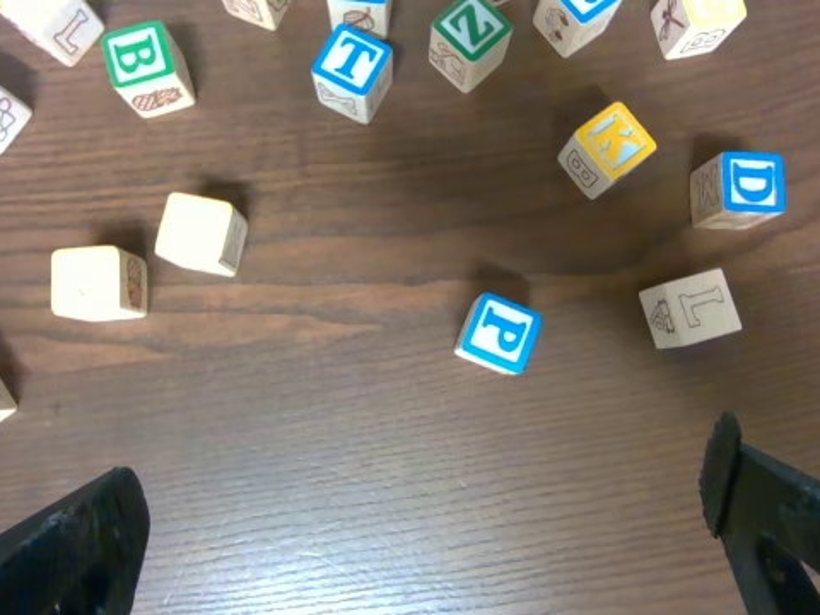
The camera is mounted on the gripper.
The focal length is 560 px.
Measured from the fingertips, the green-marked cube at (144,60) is 259 mm away.
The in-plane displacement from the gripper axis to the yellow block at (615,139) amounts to 96 mm to the right and 33 mm up.
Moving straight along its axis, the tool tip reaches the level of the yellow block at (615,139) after 205 mm.
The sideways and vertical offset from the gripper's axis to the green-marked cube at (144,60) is 130 mm to the left and 68 mm up.
